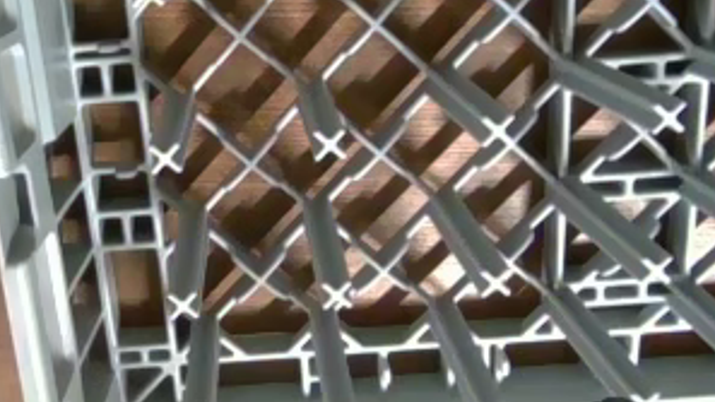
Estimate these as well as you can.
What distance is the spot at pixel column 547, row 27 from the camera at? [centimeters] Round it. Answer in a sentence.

The spot at pixel column 547, row 27 appears at a camera distance of 34 cm.

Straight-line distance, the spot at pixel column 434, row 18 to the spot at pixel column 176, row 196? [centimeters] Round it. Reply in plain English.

Straight-line distance, the spot at pixel column 434, row 18 to the spot at pixel column 176, row 196: 13 cm.

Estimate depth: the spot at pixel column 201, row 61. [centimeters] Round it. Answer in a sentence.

In camera coordinates, the spot at pixel column 201, row 61 has a depth of 32 cm.

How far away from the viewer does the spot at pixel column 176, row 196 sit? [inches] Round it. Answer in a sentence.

The spot at pixel column 176, row 196 appears at a camera distance of 13 in.

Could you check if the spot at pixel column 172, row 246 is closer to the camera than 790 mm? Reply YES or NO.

YES

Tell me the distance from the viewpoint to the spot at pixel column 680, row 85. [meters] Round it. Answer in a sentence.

In this image, the depth of the spot at pixel column 680, row 85 is roughly 0.35 m.

